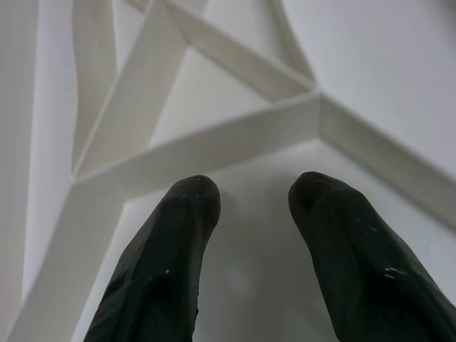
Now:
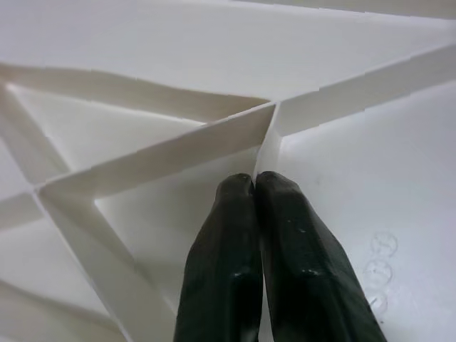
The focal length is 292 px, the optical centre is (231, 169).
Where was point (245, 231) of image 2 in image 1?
on the gripper
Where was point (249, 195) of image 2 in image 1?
on the gripper
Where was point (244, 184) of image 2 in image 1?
on the gripper
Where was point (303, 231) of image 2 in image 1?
on the gripper
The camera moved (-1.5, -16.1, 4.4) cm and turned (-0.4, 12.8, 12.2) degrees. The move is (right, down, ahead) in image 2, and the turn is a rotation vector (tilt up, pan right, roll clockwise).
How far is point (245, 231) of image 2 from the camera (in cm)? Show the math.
In image 1: it moves with the camera, so can't triangulate
Depth by eye ≈ 6.4 cm
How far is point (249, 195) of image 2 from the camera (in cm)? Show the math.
In image 1: it moves with the camera, so can't triangulate
Depth by eye ≈ 7.6 cm
